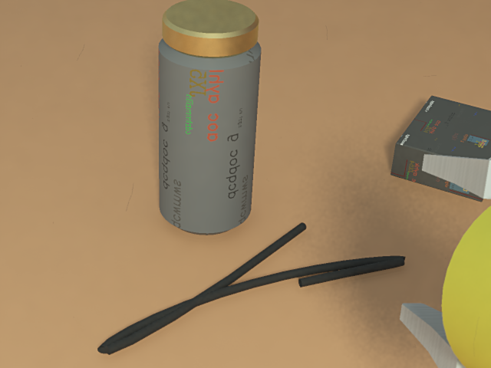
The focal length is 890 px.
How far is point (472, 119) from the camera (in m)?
0.653
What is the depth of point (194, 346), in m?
0.480
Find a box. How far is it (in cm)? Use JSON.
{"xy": [443, 138], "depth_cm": 62.8}
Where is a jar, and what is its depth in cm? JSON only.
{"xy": [207, 114], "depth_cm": 51.0}
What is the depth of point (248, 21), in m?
0.504
